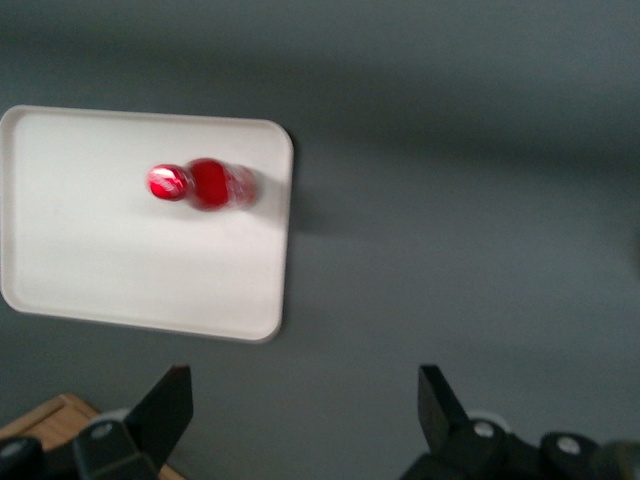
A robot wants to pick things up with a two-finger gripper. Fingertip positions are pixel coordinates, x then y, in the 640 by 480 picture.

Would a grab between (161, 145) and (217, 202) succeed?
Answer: Yes

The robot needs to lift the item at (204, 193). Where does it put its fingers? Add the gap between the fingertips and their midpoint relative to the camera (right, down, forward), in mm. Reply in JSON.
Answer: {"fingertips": [[182, 211], [189, 158]], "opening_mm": 46, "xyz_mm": [-119, -48, 331]}

